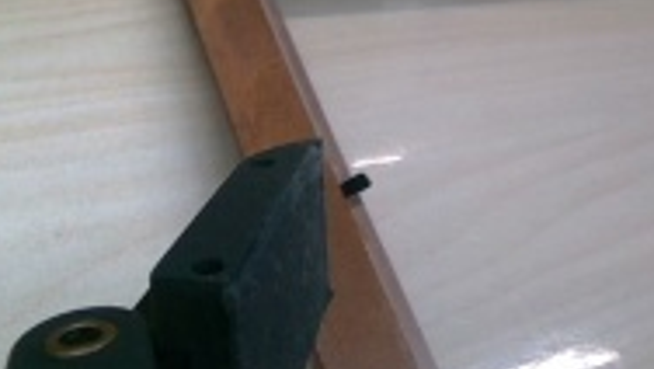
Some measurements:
[request] Distance of pixel column 64, row 301 from the lens? Use m.
[reply] 0.175 metres.
[request] How far would I have to move to get from pixel column 467, row 64 to pixel column 478, row 113 in a straight line? Use m.
[reply] 0.018 metres.
[request] Estimate the distance between the camera and pixel column 415, row 332. Use m.
[reply] 0.152 metres.
[request] What distance is pixel column 1, row 71 from the camera at? Use m.
[reply] 0.196 metres.
[request] How far is it from pixel column 1, row 71 over to pixel column 415, row 332? Use m.
[reply] 0.119 metres.
